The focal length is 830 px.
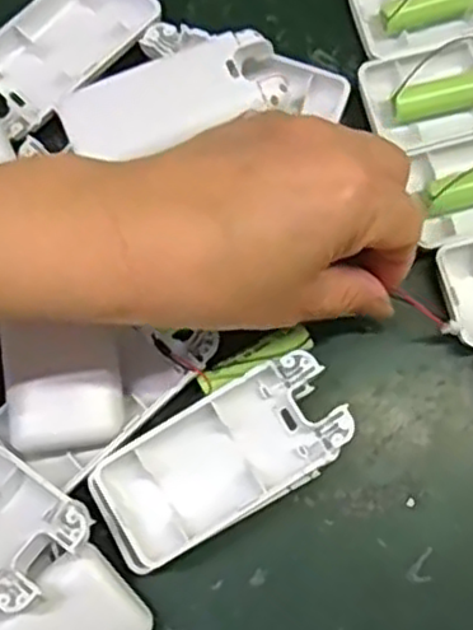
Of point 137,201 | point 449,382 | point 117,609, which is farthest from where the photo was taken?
point 449,382

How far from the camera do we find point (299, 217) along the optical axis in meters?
0.267

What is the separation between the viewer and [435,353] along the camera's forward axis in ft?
1.150

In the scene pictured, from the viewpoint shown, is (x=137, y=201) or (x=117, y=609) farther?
(x=117, y=609)

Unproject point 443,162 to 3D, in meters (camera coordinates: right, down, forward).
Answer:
(0.091, -0.067, 0.362)

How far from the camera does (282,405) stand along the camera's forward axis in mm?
331

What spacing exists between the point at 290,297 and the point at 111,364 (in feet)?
0.322

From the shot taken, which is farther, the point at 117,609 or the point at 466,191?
the point at 466,191

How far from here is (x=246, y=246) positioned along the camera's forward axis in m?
0.265

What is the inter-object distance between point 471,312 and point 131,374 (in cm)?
14.6

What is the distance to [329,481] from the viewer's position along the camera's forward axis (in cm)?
33.7

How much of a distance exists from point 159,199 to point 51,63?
16.4 cm

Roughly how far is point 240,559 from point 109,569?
0.053m

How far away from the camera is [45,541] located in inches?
12.35

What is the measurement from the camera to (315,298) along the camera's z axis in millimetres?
297

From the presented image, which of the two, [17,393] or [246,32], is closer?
[17,393]

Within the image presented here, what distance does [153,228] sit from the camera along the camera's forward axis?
10.16 inches

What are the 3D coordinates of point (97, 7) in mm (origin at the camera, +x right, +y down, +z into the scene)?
(-64, -142, 395)

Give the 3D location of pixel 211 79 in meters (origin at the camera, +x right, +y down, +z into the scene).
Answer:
(-0.010, -0.099, 0.356)

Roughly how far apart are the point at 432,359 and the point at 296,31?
0.167 m

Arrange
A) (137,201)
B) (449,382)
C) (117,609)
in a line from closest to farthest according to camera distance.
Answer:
(137,201) → (117,609) → (449,382)

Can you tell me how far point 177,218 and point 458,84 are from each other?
172 millimetres

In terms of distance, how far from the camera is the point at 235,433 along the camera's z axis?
32.8 cm
